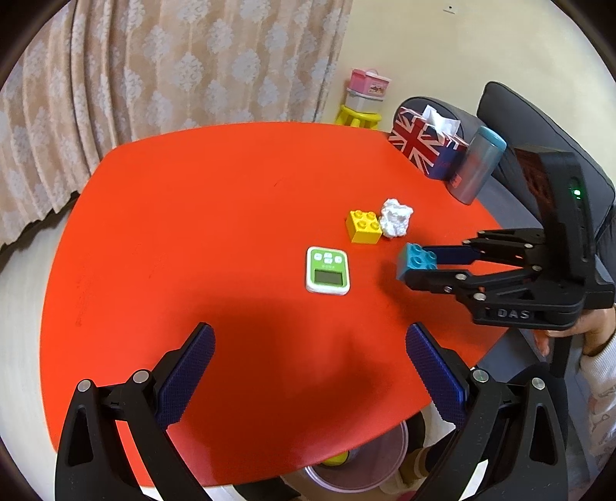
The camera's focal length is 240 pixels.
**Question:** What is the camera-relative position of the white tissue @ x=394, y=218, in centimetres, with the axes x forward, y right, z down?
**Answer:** (25.6, 9.6, -4.9)

